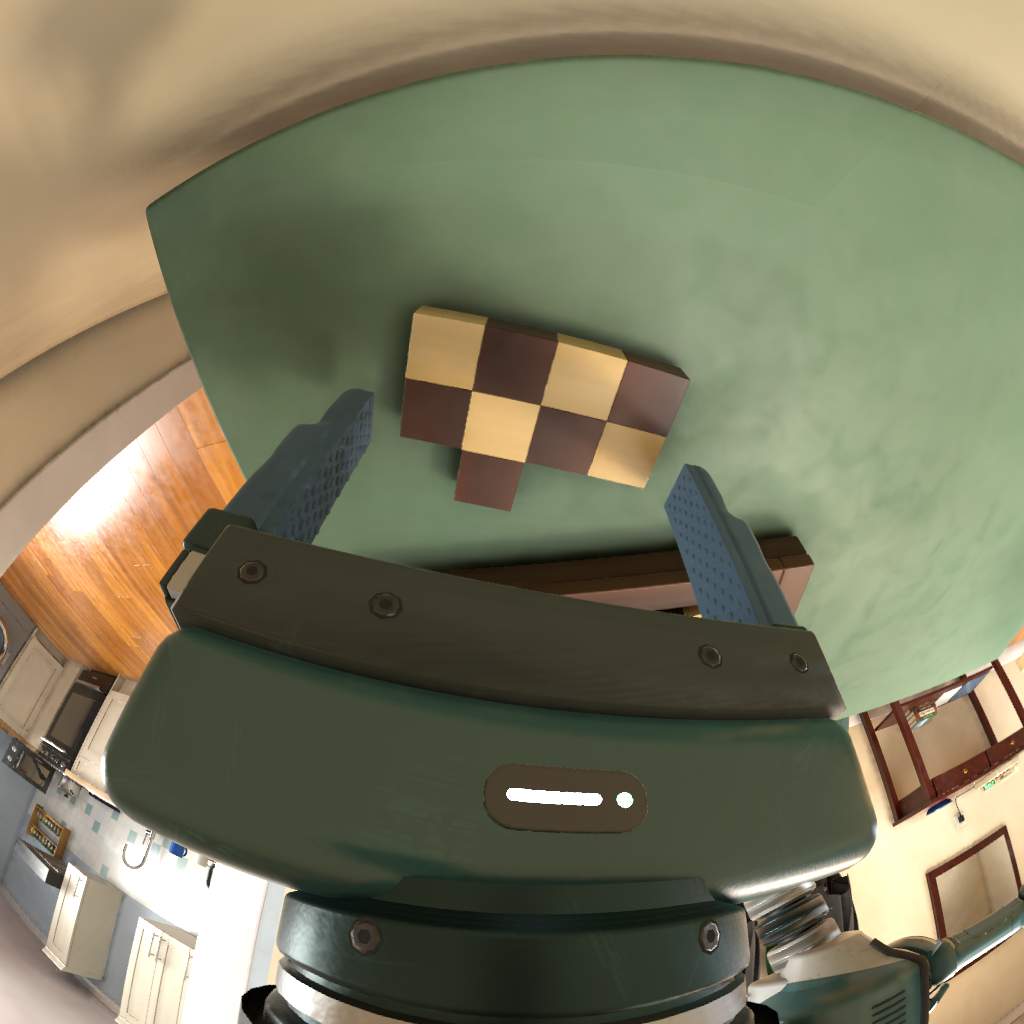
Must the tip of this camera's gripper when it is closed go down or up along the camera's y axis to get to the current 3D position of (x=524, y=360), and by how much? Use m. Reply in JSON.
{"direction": "up", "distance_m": 0.029}

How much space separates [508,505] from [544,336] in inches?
2.68

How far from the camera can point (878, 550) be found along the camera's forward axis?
0.659 feet

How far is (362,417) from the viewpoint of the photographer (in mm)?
130

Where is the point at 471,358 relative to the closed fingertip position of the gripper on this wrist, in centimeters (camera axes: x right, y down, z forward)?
(-1.9, -2.9, -0.9)

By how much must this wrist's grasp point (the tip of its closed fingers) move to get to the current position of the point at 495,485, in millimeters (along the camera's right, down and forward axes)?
(-12, 11, 21)

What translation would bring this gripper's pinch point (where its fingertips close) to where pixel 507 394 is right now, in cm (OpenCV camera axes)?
(-0.7, -1.9, -0.2)

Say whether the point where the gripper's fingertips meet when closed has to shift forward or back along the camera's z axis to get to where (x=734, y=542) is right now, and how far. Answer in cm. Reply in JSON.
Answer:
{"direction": "back", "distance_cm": 3.5}

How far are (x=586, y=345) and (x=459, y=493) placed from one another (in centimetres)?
7.4

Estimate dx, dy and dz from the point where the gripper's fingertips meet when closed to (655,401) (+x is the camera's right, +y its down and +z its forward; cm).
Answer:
(4.4, -1.7, -0.4)

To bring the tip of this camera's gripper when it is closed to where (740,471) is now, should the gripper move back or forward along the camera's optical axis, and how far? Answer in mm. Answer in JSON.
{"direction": "forward", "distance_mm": 26}

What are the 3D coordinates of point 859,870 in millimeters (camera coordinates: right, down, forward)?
(1724, 1778, 1229)

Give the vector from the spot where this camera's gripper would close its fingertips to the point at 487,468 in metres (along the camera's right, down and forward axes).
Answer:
(-0.015, 0.005, 0.016)

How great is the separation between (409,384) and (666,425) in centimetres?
9.2

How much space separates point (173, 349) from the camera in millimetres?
711

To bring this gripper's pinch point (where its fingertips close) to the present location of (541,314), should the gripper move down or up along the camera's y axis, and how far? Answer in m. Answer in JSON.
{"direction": "up", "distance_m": 0.047}

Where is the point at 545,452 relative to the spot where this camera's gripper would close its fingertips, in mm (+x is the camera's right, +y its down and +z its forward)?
(6, -1, 11)

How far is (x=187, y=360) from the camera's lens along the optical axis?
757 mm

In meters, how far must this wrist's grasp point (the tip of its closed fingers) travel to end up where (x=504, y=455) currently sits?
0.015

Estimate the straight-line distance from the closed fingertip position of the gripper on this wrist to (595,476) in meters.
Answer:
0.031
